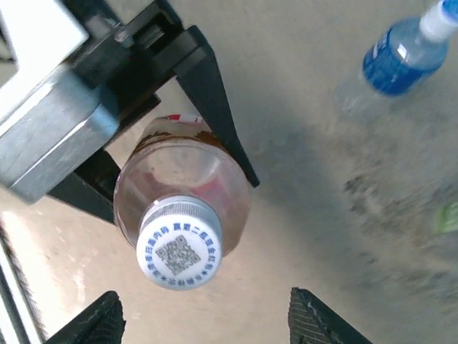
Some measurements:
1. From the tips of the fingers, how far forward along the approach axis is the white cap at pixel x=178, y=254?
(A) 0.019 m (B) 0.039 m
A
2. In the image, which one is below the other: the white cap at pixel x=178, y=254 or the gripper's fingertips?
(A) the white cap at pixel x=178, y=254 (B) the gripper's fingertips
B
